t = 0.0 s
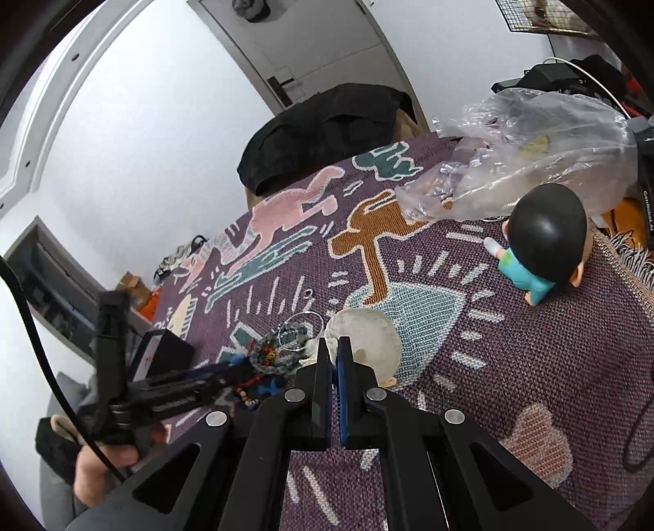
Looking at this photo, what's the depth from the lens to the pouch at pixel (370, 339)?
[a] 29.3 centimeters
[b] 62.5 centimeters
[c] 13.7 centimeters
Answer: [c]
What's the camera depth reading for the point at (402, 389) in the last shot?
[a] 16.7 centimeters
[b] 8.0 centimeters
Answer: [a]
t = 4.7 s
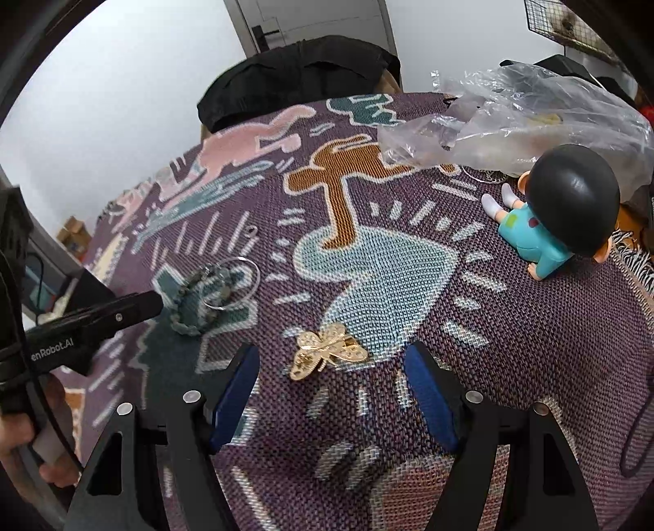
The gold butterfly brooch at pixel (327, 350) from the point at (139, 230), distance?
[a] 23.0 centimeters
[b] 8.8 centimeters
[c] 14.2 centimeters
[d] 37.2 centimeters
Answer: [d]
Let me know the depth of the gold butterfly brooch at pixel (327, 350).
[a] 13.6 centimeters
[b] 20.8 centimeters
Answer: [a]
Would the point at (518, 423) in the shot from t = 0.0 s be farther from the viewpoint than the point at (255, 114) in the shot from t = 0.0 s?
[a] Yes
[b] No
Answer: [b]
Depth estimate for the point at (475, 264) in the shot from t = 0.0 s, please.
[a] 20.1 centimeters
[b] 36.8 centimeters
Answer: [a]
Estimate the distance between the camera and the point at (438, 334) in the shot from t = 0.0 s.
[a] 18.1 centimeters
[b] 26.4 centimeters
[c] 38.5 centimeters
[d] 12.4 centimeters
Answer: [a]
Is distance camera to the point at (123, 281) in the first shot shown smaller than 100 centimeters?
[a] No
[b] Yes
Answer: [a]
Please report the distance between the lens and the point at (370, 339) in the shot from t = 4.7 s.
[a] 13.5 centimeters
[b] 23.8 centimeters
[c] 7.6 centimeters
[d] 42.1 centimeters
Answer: [a]
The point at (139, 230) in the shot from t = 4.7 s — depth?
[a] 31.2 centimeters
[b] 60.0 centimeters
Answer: [a]
